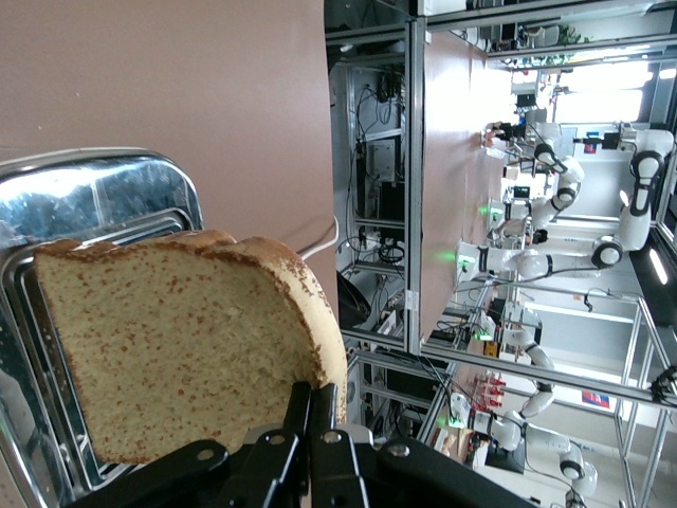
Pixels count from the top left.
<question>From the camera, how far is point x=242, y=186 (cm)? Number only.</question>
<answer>60.3</answer>
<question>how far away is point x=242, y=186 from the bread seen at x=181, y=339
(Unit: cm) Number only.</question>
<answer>45.1</answer>
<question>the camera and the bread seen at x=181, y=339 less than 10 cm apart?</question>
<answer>nope</answer>
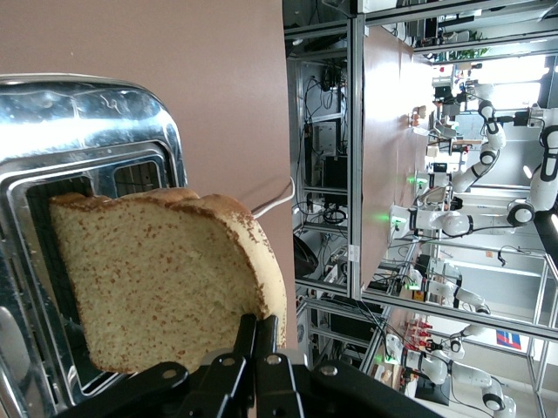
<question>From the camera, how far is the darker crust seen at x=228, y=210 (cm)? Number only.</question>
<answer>15.4</answer>
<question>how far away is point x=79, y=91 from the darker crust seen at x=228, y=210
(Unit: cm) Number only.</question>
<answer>12.4</answer>
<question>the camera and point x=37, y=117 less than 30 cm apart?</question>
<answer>yep</answer>
